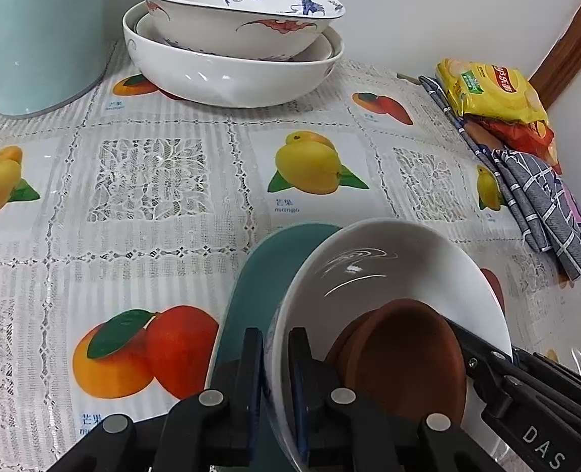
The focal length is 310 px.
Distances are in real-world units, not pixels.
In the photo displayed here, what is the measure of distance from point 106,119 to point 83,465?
0.242 meters

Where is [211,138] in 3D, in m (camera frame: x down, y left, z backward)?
(-0.075, 0.059, -0.223)

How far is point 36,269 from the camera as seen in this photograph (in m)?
0.134

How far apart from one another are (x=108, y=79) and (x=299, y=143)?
0.197m

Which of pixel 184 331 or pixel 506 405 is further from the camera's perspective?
pixel 184 331

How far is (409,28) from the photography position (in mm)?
370

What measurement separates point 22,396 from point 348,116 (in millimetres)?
342

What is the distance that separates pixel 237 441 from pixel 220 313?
10.1 centimetres

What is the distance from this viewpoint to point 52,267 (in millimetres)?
139

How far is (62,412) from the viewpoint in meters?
0.104

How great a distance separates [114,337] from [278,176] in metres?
0.148

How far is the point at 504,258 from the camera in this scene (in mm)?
267

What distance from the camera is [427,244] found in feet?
0.454

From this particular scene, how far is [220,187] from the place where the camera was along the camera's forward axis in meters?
0.200

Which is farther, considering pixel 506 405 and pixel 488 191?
pixel 488 191

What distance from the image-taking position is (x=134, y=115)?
0.706 ft

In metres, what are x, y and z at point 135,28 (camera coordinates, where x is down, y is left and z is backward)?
(-0.174, 0.122, -0.188)

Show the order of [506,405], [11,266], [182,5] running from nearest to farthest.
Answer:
[506,405] < [11,266] < [182,5]

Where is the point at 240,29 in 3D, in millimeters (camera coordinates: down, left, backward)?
(-140, 31, -174)

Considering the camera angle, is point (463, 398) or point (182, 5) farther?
point (182, 5)

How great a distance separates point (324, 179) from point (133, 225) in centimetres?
13.8

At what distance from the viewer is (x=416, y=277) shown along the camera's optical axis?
0.149 meters

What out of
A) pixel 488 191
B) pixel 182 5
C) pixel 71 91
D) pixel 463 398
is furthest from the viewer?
pixel 488 191
